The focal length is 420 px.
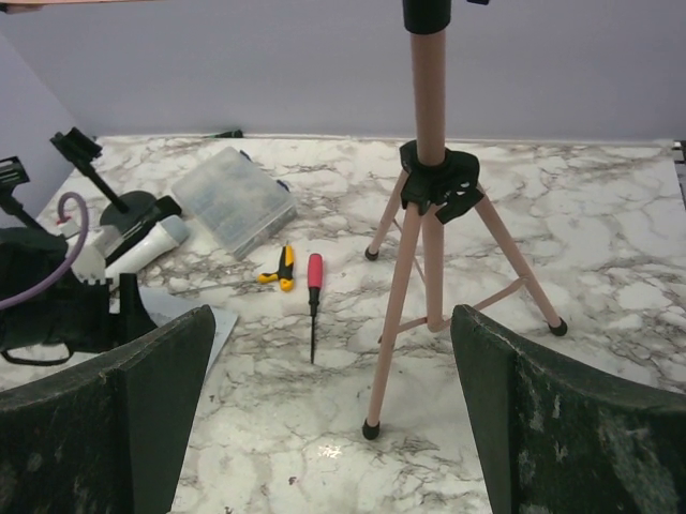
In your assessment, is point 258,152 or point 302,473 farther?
point 258,152

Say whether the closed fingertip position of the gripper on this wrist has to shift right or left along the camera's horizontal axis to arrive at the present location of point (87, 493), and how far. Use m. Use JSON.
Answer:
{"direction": "left", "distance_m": 0.043}

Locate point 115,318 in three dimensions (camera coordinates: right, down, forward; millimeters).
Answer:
(-285, 72, 514)

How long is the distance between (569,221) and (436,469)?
1.279 ft

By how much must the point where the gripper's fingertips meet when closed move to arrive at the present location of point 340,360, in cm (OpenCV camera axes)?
(-0.2, 11.1, 39.8)

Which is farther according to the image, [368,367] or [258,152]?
[258,152]

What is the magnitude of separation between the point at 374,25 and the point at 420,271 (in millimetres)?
368

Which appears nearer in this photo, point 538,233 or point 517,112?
point 538,233

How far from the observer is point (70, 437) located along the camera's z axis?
7.4 cm

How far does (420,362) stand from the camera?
52.7 centimetres

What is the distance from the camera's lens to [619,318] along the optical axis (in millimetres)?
512

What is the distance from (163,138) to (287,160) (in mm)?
310

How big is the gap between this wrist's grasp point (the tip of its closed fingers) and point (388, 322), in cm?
23.3

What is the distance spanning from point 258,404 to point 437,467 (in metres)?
0.229

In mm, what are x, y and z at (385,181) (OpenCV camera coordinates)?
(65, -132, 706)

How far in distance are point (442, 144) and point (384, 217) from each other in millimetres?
187

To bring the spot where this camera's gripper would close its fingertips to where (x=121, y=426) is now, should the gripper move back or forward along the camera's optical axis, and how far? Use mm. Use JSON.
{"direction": "back", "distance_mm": 59}

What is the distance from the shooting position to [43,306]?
435mm

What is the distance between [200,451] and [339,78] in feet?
1.956

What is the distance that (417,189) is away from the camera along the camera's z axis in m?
0.294

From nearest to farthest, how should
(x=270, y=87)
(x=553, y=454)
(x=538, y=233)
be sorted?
(x=553, y=454) → (x=538, y=233) → (x=270, y=87)

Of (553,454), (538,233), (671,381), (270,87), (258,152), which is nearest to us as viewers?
(553,454)

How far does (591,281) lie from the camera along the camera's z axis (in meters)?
0.546

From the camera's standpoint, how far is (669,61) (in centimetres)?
56.8

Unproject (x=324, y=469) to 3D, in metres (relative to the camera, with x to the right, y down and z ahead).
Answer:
(-0.025, 0.240, 0.478)

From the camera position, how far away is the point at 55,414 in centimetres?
7.0

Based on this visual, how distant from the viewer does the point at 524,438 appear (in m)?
0.087
